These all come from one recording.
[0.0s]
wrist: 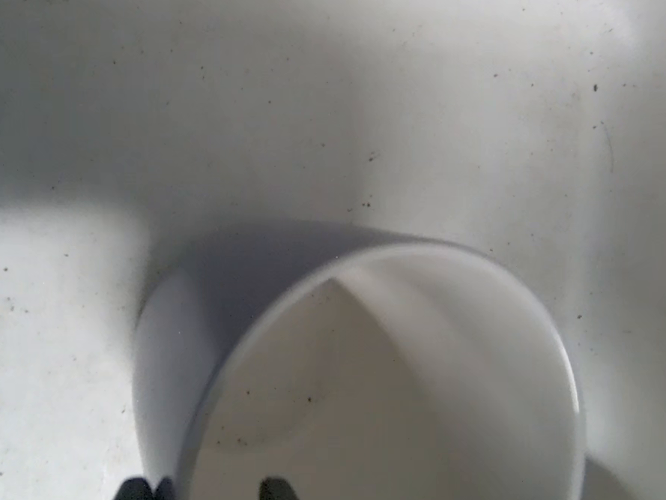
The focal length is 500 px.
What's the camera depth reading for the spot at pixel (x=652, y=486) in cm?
25.2

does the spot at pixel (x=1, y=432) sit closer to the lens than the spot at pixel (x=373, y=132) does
yep

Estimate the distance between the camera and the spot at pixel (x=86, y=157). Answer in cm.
14.0

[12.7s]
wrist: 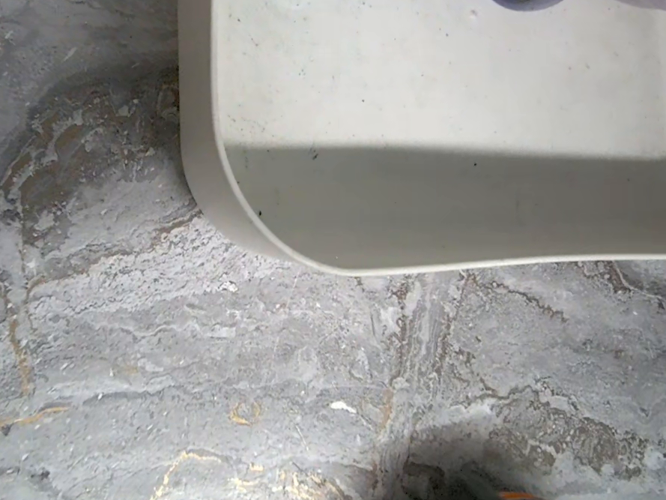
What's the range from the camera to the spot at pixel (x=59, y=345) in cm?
19.1

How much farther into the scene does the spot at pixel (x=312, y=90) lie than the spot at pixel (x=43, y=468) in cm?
6.4

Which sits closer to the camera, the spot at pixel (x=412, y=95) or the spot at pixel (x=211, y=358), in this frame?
spot at pixel (x=211, y=358)

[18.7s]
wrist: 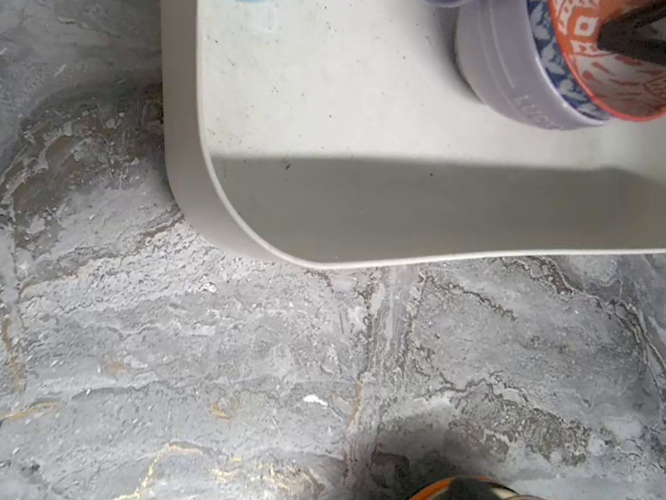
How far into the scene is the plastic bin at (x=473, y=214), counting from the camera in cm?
34.1

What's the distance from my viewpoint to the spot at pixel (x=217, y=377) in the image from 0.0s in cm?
8.0

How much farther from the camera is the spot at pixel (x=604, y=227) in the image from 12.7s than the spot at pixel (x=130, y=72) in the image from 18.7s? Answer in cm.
12.4

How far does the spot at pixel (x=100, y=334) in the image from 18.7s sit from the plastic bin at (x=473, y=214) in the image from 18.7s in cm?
23.4

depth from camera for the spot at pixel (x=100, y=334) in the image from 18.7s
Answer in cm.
21.3

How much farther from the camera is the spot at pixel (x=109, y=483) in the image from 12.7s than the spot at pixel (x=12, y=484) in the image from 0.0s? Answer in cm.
6.1

